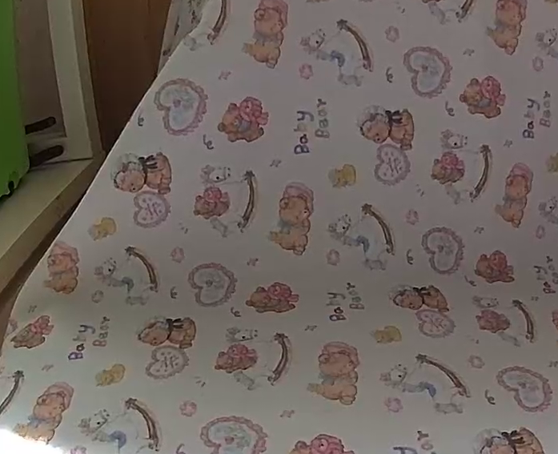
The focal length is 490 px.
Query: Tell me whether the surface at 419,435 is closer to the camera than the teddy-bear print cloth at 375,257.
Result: yes
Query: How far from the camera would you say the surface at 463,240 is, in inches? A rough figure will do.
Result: 14
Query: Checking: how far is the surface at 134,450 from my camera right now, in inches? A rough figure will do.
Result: 9
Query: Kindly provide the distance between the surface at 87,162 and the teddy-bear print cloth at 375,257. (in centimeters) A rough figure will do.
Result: 36
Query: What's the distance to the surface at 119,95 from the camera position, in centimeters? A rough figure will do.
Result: 67
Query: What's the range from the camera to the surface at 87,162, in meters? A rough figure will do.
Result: 0.54
